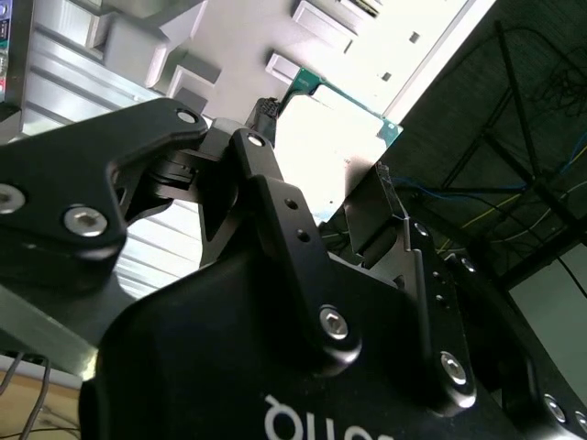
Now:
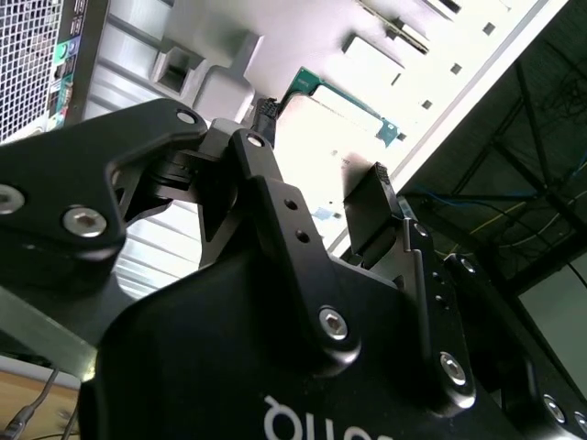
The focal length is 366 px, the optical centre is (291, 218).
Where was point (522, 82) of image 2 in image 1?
[510, 72]
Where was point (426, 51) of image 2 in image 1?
[376, 15]
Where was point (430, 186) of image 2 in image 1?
[420, 180]
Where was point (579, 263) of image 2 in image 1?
[569, 257]
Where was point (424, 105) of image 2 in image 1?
[383, 78]
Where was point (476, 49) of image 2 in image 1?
[434, 16]
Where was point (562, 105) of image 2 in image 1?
[553, 97]
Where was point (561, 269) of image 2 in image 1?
[551, 264]
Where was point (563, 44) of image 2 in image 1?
[553, 34]
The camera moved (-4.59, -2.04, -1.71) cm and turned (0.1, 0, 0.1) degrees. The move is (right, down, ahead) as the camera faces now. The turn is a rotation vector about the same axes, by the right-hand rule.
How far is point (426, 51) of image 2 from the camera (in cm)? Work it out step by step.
Match in image 1: (376, 15)
Lens distortion: small
Without the rotation = (376, 15) rotated by (-0.1, 0, -0.1) degrees = (376, 16)
Shift in x = 376 − 426 = -50 px
Pixels from centre = 376 − 291 = 85 px
Depth = (focal length × move right − pixels from centre × move ahead) / shift = (366 × (-4.59) − 85 × (-1.71)) / (-50) = (-1679.94 − (-145.35)) / (-50) = -1534.59 / (-50) = 30.7 cm
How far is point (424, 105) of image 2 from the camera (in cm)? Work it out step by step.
Match in image 1: (383, 78)
Lens distortion: small
Without the rotation = (383, 78) rotated by (-0.1, 0, -0.1) degrees = (383, 79)
Shift in x = 383 − 424 = -41 px
Pixels from centre = 383 − 291 = 92 px
Depth = (focal length × move right − pixels from centre × move ahead) / shift = (366 × (-4.59) − 92 × (-1.71)) / (-41) = (-1679.94 − (-157.32)) / (-41) = -1522.62 / (-41) = 37.1 cm
